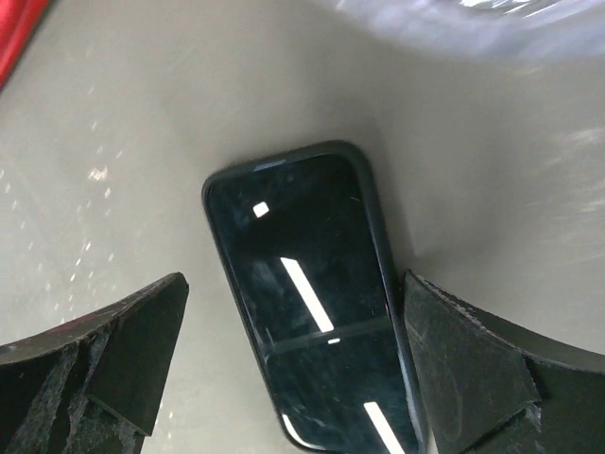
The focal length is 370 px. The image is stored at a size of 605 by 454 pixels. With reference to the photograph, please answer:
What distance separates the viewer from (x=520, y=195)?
12.4cm

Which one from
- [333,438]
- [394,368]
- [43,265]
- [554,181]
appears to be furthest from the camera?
[43,265]

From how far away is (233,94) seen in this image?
151 millimetres

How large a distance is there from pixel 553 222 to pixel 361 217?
0.064 m

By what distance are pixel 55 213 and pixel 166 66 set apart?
4.94 inches

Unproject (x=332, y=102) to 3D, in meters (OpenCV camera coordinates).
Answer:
(0.011, -0.047, 0.137)

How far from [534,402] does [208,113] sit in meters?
0.148

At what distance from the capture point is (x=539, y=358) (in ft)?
0.220

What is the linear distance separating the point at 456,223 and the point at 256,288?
87mm

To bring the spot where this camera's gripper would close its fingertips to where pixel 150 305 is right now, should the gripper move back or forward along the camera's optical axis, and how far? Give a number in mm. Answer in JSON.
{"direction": "back", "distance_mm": 35}

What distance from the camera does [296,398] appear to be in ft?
0.581

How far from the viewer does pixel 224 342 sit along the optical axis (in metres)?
0.204

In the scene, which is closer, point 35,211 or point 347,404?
point 347,404

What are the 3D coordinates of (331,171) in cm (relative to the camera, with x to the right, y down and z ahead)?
(1.1, -2.2, 13.8)

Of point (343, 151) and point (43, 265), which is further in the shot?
point (43, 265)

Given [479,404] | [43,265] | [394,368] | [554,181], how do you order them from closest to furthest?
[479,404]
[554,181]
[394,368]
[43,265]

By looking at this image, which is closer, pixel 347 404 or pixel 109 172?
pixel 347 404

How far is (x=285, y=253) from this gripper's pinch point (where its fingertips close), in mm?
12

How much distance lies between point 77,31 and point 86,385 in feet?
0.541

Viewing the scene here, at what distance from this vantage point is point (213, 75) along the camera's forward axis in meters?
0.152

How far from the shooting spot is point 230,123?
15.6cm

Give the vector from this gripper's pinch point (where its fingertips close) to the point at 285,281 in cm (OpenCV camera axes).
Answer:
(-0.4, 0.2, 0.9)

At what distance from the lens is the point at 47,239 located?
0.233 m

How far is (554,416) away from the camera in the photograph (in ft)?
0.201

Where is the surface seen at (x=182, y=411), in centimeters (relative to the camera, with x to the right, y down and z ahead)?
(-7.9, 11.9, 24.1)

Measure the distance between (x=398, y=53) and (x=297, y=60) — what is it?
0.121ft

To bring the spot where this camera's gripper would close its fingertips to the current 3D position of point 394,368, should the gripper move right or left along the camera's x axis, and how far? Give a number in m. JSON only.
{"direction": "right", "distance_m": 0.042}
